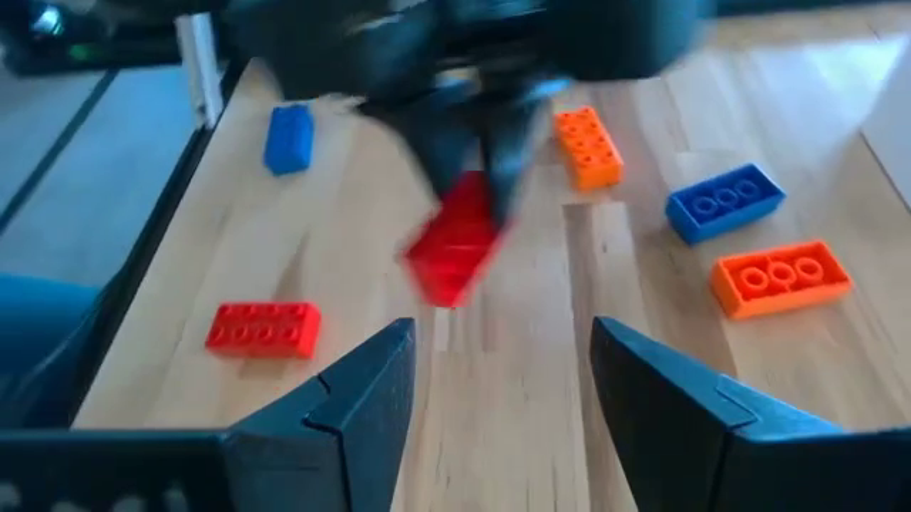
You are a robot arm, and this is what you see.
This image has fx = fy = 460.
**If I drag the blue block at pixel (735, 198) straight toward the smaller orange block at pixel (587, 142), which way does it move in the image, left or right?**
left

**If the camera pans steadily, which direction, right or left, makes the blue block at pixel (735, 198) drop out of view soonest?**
left

